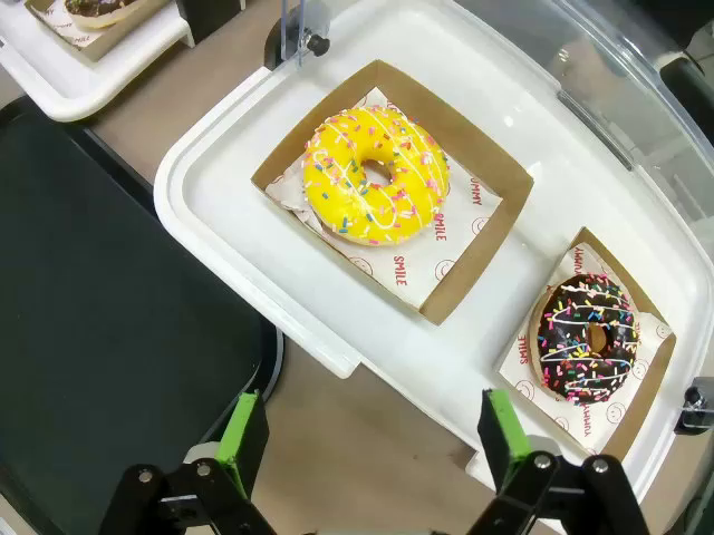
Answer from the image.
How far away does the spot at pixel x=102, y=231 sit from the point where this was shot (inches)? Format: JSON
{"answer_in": 9.5}
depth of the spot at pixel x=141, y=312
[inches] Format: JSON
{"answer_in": 9.4}
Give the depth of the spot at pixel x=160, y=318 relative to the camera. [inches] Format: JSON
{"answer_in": 9.4}
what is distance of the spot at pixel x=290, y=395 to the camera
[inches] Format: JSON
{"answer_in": 9.6}
